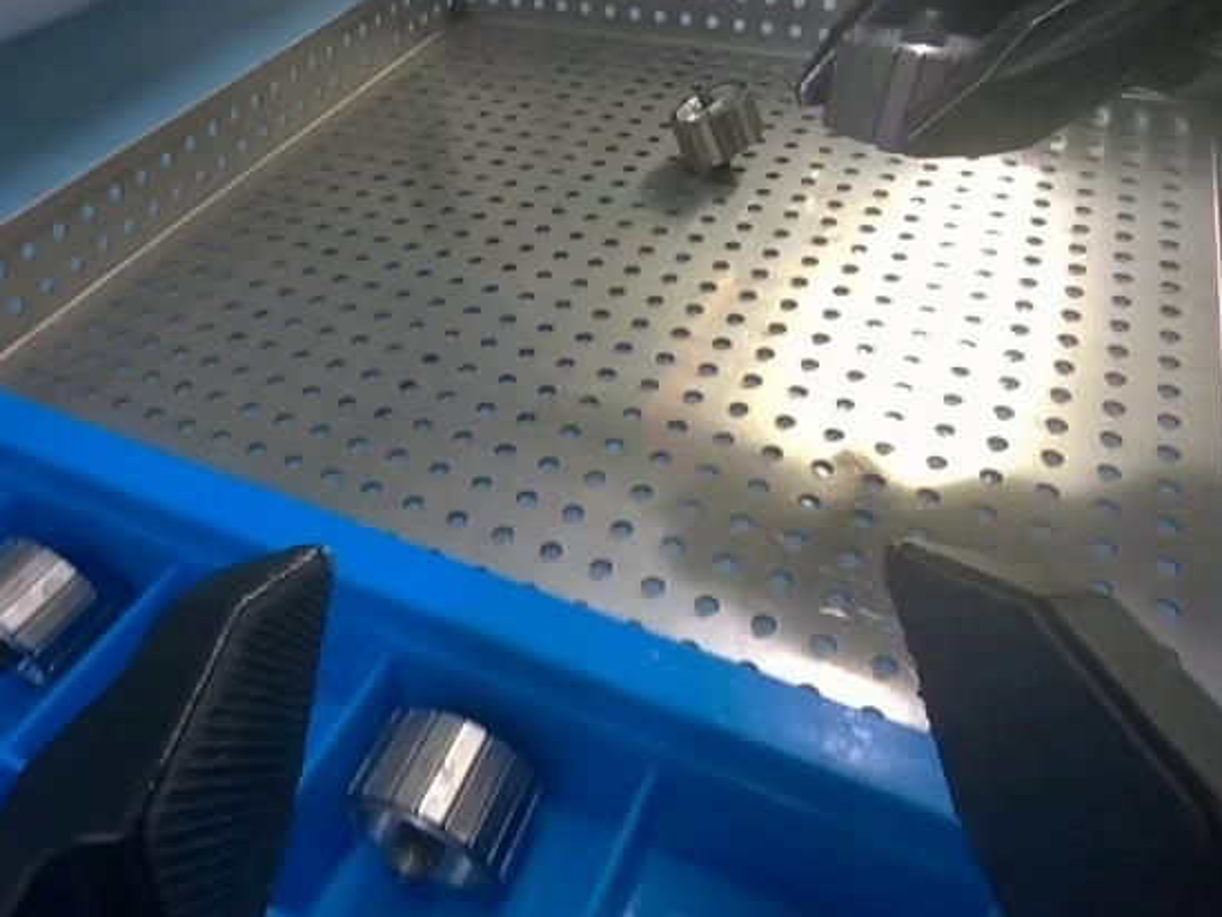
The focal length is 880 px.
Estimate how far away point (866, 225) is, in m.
0.341
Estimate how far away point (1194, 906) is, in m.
0.058
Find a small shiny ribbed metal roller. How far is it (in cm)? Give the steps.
Location: (444, 793)
Endpoints: (362, 769), (523, 834)
Size in the image = √((523 − 362)² + (834 − 769)²) = 174 px
Real size ≈ 3.2 cm
Distance = focal length × real size ÷ size in the image = 880 × 3.2 ÷ 174 = 16.2 cm
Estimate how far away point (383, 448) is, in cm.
27.7
